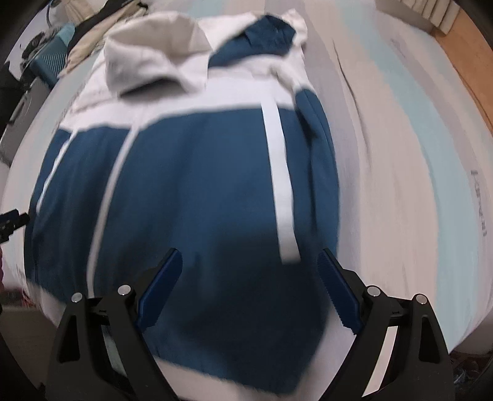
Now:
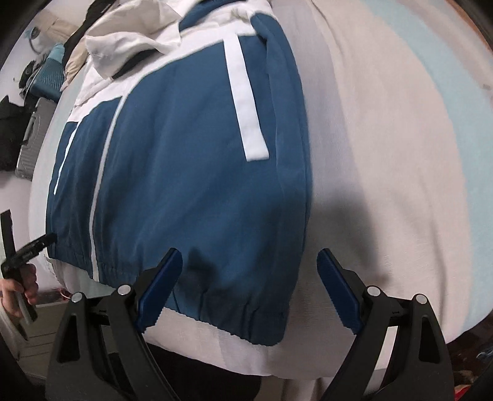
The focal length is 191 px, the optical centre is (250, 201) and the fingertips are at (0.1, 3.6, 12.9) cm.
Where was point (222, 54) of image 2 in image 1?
[260, 122]
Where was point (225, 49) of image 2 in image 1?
[264, 119]
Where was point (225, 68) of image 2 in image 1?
[264, 140]
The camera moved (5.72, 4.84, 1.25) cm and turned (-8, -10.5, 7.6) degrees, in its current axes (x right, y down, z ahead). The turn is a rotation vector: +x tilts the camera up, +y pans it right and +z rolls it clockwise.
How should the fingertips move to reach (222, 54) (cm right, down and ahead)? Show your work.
In image 1: (260, 122)
Lens distortion: too large to triangulate
Depth ≈ 14.6 cm
Right of the camera ≈ -2.8 cm
Down from the camera ≈ -14.6 cm
Offset = (right, down, depth) − fingertips = (-2.8, -14.6, 14.6) − (0.1, 3.6, 12.9) = (-2.9, -18.2, 1.7) cm
Between the fingers? no
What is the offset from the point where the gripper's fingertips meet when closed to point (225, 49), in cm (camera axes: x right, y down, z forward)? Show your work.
In image 1: (264, 119)
Lens distortion: too large to triangulate
Depth ≈ 14.6 cm
Right of the camera ≈ -2.5 cm
Down from the camera ≈ -15.3 cm
Offset = (right, down, depth) − fingertips = (-2.5, -15.3, 14.6) − (0.1, 3.6, 12.9) = (-2.6, -18.9, 1.7) cm
Between the fingers? no
